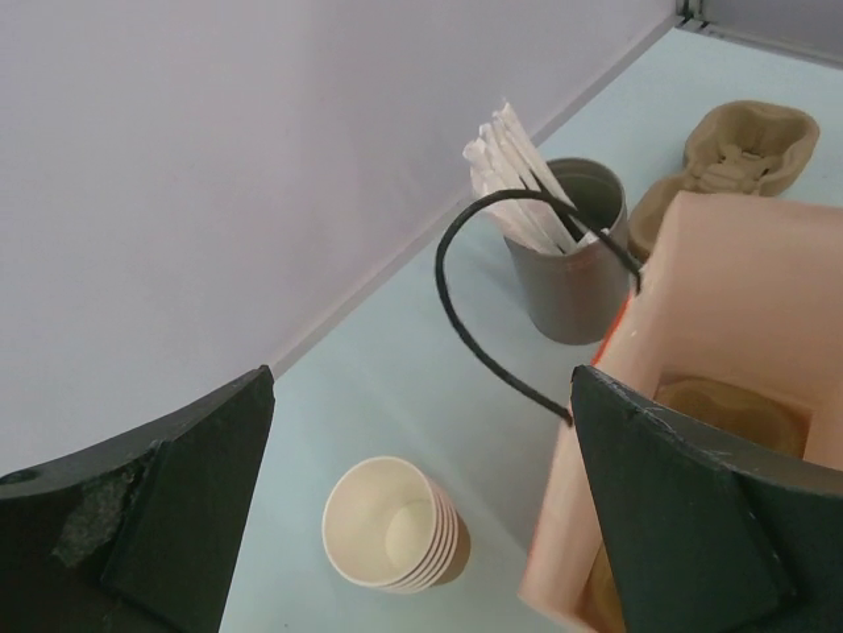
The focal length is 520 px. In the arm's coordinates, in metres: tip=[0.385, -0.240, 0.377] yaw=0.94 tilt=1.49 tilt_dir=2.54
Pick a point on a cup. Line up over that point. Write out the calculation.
Cup: at (397, 537)
Going straight down, the gripper lands at: (571, 570)
Offset right in the image ≈ -0.137 m
Offset up in the image ≈ 0.027 m
Image right, in the arm's axes = (cos(yaw), sin(yaw)) = (cos(0.94), sin(0.94)) = (0.590, 0.808)
Image up, in the arm's axes = (-sin(yaw), cos(yaw)) = (-0.808, 0.590)
Move = offset right × image right + offset up × image up = -0.137 × (0.590, 0.808) + 0.027 × (-0.808, 0.590) = (-0.103, -0.095) m
Goal = tip + move = (0.385, -0.240) + (-0.103, -0.095) = (0.282, -0.335) m
Length of the move = √((-0.103)² + (-0.095)²) = 0.140 m
Already lined up (within 0.02 m)? 0.140 ≥ 0.02, so no
